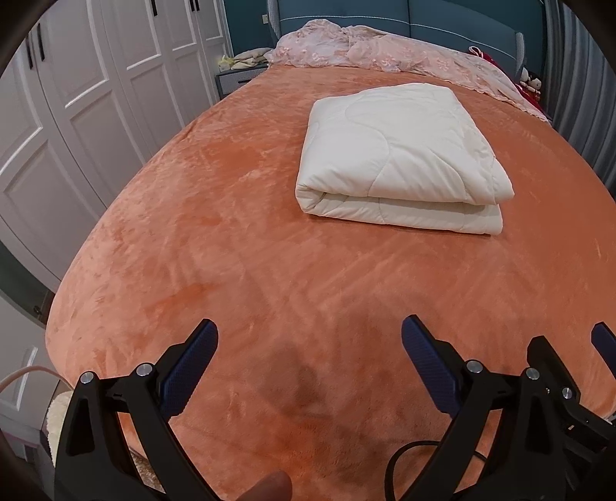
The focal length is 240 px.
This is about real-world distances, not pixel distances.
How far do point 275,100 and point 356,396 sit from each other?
729 millimetres

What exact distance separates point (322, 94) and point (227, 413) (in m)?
0.767

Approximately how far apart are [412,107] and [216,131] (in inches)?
16.93

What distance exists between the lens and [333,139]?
246 millimetres

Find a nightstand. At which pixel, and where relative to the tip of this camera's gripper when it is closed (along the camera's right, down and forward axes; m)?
(235, 77), offset (-0.528, -1.307, 1.201)

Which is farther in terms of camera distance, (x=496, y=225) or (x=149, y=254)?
(x=149, y=254)

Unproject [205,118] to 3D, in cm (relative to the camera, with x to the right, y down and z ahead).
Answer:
(-29.0, -37.7, 55.3)

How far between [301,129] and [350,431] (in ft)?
1.637

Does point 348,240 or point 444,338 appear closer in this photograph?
point 444,338

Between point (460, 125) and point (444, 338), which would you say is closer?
point (444, 338)

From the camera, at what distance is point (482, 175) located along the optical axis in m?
0.184

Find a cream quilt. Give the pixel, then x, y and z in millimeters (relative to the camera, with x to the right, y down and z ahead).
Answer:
(400, 153), at (93, -98, 210)

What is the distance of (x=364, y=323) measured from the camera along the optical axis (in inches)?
7.90

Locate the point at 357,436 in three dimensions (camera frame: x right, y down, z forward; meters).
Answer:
(0.041, 0.149, 0.146)

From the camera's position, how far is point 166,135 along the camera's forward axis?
1.077 metres

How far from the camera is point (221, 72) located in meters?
1.326

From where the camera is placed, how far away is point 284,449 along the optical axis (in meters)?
0.143

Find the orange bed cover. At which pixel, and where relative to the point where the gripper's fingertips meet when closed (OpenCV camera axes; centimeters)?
(239, 239), offset (-8.0, -4.9, 14.1)

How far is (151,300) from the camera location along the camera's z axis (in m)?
0.226

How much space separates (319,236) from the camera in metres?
0.265
